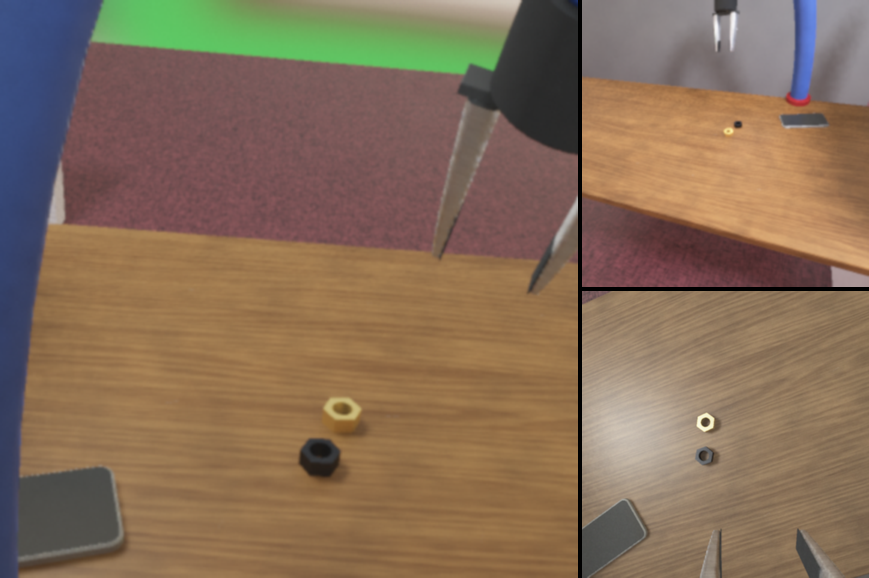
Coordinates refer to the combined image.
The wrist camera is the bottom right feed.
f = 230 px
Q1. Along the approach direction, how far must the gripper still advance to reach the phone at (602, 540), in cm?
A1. 20.2 cm

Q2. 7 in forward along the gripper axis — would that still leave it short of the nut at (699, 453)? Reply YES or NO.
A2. YES

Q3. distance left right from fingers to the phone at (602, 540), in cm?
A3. 21.2 cm left

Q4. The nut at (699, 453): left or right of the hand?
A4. left

